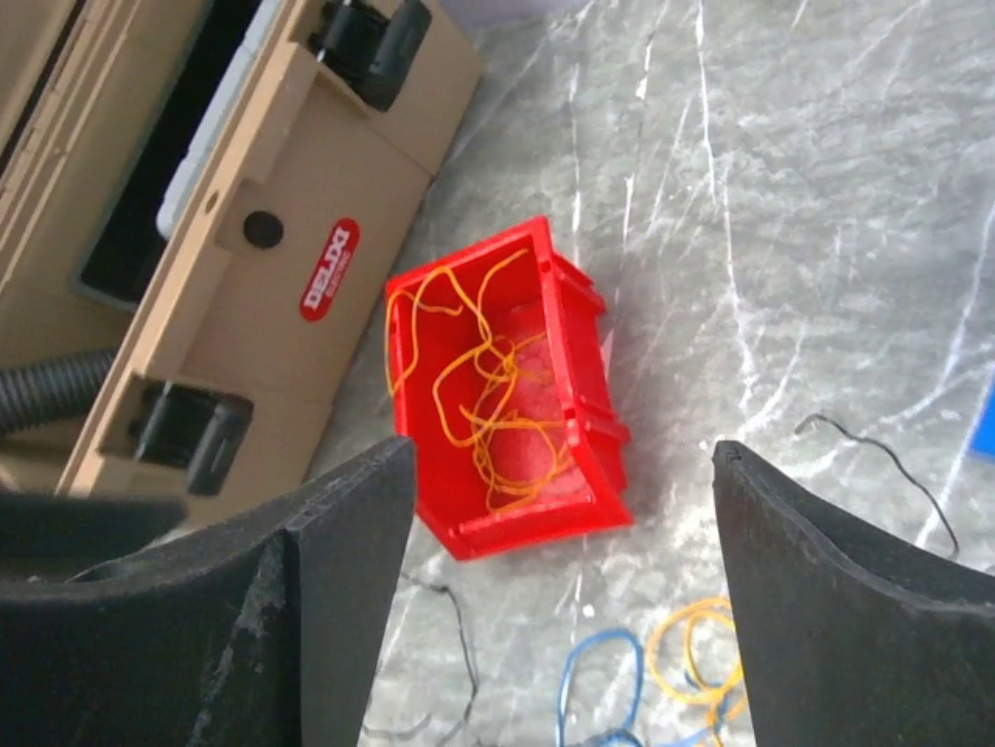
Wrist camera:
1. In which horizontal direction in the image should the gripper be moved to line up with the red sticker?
left
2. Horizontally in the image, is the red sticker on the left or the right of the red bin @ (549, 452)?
left
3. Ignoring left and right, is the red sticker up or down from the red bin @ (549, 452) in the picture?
up
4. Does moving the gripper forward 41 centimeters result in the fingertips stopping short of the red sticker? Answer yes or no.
No.
